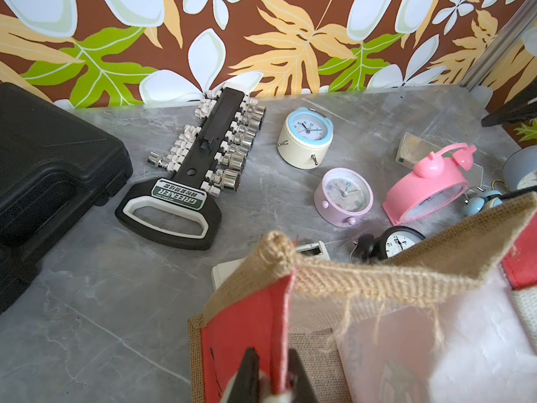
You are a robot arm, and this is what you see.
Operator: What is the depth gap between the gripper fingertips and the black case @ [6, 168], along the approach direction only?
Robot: About 21.0 cm, forward only.
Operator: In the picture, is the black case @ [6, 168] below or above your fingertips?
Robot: The black case @ [6, 168] appears above the fingertips in the picture.
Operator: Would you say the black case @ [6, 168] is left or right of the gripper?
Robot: I'm going with left.
